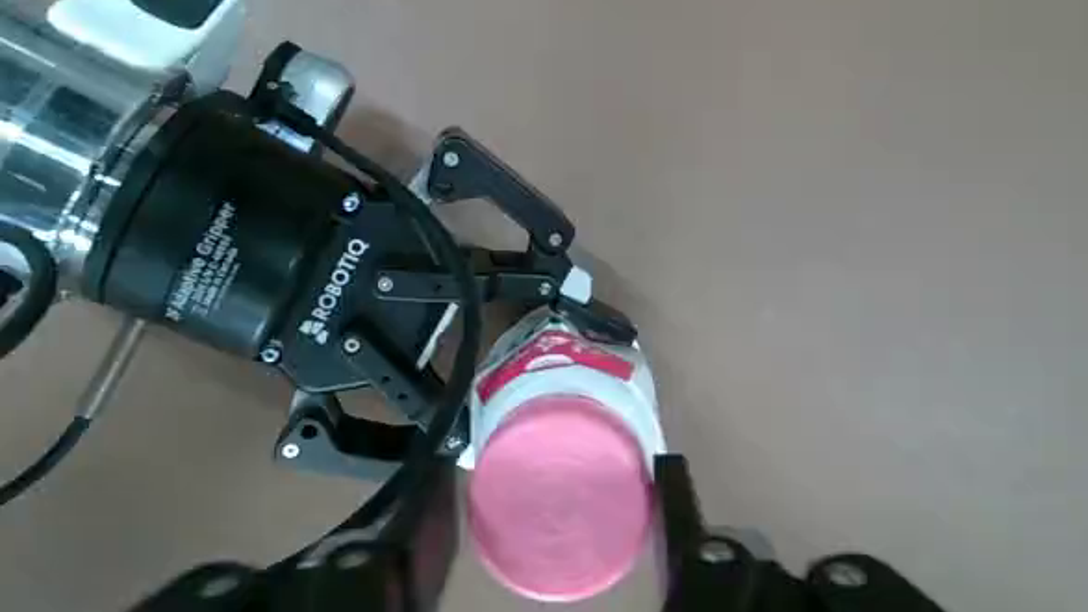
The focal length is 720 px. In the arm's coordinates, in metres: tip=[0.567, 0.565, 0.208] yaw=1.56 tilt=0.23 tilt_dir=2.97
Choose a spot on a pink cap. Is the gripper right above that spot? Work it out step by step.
Pink cap: at (560, 503)
Going straight down, the gripper lands at: (556, 482)
Gap right in the picture ≈ 0.000 m
Gap up in the picture ≈ -0.003 m
Picture right, in the arm's axes = (cos(yaw), sin(yaw)) = (cos(1.56), sin(1.56)) = (0.011, 1.000)
Picture up, in the arm's axes = (-sin(yaw), cos(yaw)) = (-1.000, 0.011)
Move = gap right × picture right + gap up × picture up = 0.000 × (0.011, 1.000) + (-0.003) × (-1.000, 0.011) = (0.003, 0.000) m
Goal = tip + move = (0.567, 0.565) + (0.003, 0.000) = (0.570, 0.565) m
Length of the move = √(0.003² + 0.000²) = 0.003 m
Lined up (within 0.02 m)? 0.003 < 0.02, so yes
